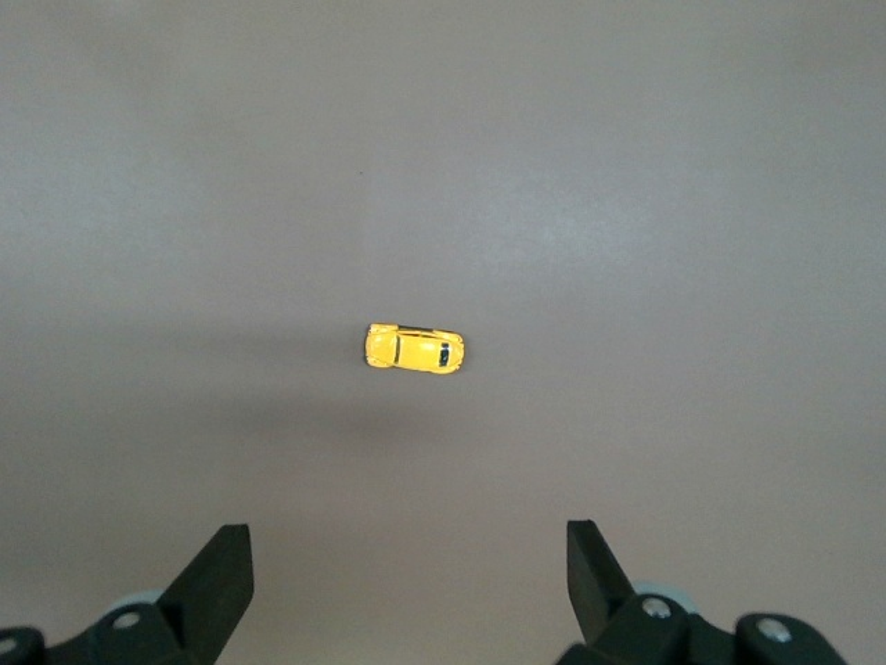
**Not the length, the width: how wide is the car in cm?**
4.4 cm

**What is the longest dimension of the car in cm?**
10.3 cm

**Estimate how far from the lens the car is. (Unit: cm)**
55.4 cm

